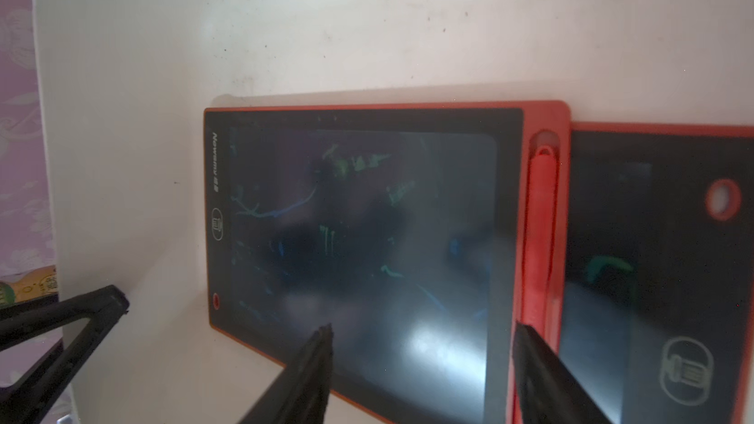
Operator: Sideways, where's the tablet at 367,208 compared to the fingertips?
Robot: 2.7cm to the left
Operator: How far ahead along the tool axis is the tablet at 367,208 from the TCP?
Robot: 6.4cm
